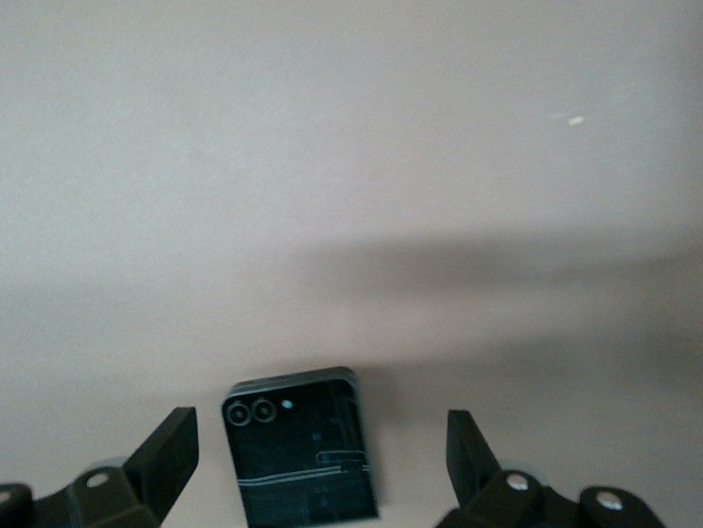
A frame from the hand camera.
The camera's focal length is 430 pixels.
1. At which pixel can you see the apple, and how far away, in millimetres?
not found
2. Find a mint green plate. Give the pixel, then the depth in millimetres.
not found
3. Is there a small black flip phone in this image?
yes
